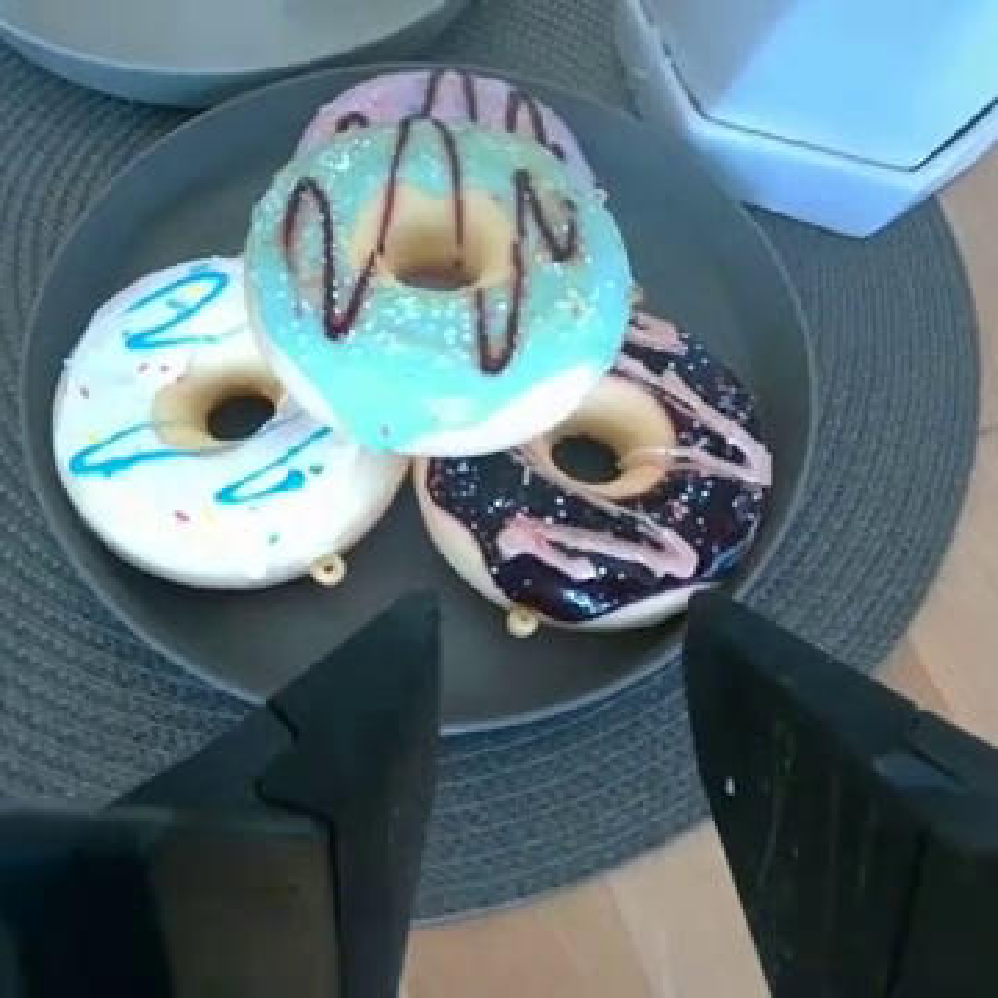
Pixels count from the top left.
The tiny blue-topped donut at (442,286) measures 7.9 cm across.
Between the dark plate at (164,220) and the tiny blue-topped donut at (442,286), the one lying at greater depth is the dark plate.
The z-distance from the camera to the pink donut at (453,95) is 25.0 cm.
